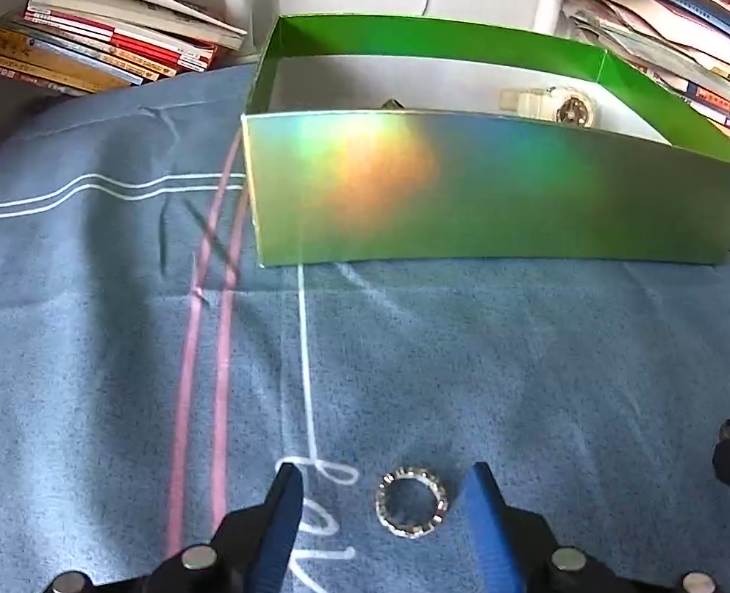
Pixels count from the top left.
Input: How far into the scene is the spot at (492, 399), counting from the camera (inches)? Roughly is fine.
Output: 6
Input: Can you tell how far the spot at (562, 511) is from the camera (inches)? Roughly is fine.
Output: 5
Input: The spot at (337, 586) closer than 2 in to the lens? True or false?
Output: False.
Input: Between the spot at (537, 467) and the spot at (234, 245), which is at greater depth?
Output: spot at (234, 245)
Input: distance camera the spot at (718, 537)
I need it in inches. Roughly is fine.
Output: 4
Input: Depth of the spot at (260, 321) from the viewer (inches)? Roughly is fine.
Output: 7
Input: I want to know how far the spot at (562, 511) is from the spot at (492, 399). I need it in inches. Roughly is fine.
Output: 2
